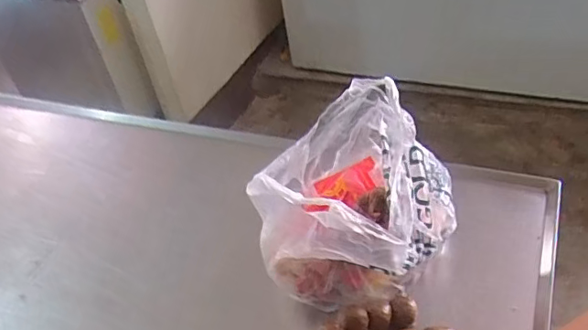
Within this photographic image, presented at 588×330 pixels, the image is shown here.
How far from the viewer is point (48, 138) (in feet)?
3.396

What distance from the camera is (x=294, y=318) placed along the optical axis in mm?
646

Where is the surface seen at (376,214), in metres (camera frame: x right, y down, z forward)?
(0.104, 0.062, 0.636)

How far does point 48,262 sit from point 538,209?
0.708m

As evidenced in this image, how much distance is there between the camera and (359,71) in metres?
2.516

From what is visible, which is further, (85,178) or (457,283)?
(85,178)

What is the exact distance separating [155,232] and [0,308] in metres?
0.214

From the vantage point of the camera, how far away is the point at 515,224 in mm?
695

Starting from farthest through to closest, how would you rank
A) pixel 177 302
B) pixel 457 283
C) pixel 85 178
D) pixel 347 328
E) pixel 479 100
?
1. pixel 479 100
2. pixel 85 178
3. pixel 177 302
4. pixel 457 283
5. pixel 347 328

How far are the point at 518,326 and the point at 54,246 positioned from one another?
66.3 centimetres

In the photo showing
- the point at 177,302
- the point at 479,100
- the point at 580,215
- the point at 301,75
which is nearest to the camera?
the point at 177,302

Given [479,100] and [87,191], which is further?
[479,100]

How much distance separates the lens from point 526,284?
61.3 cm

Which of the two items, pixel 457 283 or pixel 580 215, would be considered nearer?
pixel 457 283

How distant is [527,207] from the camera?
712 mm

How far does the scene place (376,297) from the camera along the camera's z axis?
60.0 centimetres

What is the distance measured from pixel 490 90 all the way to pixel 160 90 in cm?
141.9

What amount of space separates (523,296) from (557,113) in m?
1.832

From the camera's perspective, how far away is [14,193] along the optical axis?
91.9 cm

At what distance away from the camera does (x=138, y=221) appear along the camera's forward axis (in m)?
0.823

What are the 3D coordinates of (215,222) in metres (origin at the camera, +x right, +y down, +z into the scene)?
(-0.115, 0.087, 0.782)

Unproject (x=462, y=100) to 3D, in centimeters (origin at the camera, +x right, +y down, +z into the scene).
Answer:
(77.3, -29.8, 231.6)

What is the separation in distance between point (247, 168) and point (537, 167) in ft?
5.056
